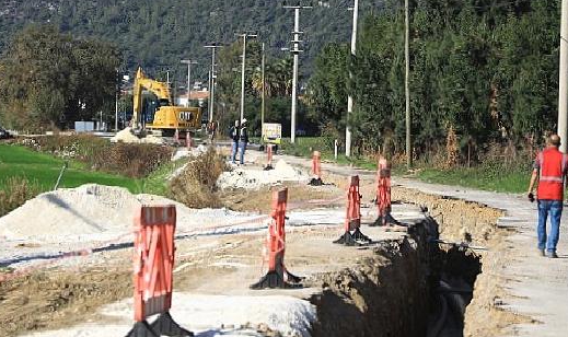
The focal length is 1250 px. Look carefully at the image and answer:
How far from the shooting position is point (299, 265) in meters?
14.8

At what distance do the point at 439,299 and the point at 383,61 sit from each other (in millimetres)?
33789

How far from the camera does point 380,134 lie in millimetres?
53840

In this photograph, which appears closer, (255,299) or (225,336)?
(225,336)

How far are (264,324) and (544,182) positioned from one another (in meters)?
8.20

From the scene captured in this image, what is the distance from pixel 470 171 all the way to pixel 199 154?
10.7 meters

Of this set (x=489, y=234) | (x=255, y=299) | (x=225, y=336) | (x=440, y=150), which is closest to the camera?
(x=225, y=336)

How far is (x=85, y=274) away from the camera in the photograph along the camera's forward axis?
15070mm

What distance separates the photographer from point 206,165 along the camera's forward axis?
3667 cm

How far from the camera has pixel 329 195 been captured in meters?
31.7

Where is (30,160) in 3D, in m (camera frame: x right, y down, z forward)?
(-12.63, -0.41, 62.42)

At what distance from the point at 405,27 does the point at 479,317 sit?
36743mm

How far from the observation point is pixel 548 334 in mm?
11198

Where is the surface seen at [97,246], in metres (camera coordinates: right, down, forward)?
(-2.97, 1.25, 20.04)

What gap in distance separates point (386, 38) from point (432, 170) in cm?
1162

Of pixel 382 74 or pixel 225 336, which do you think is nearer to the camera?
pixel 225 336

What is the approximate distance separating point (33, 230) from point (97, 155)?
128 feet

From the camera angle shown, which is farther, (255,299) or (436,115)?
(436,115)

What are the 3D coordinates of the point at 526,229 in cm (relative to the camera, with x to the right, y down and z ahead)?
(436, 109, 2241)

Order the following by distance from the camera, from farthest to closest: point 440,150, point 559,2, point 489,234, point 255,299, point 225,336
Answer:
1. point 440,150
2. point 559,2
3. point 489,234
4. point 255,299
5. point 225,336

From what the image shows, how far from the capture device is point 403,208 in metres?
27.0

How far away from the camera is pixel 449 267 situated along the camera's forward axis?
930 inches

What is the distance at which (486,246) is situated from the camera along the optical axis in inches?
853
